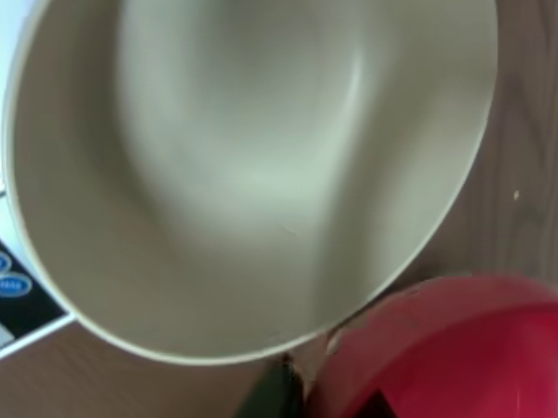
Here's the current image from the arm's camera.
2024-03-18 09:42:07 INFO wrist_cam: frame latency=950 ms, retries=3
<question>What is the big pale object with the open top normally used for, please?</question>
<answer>It is normally used for holding or serving food.</answer>
<question>what depth is the spot at pixel (510,399) at
[mm]</question>
<answer>About 101 mm.</answer>
<question>Identify whichever of the empty white bowl at pixel (259,140) and the spot at (480,163) lies farther from the camera.</question>
<answer>The spot at (480,163).</answer>
<question>What's the z-distance of the spot at (189,355) from the camera? [mm]</question>
<answer>About 177 mm.</answer>
<question>Depth to the spot at (510,231), please. [mm]</question>
<answer>About 457 mm.</answer>
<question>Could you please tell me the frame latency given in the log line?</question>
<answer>950 ms</answer>
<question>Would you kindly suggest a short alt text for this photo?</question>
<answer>Empty off-white bowl on a brown surface</answer>
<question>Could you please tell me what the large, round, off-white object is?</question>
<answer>It is an empty bowl.</answer>
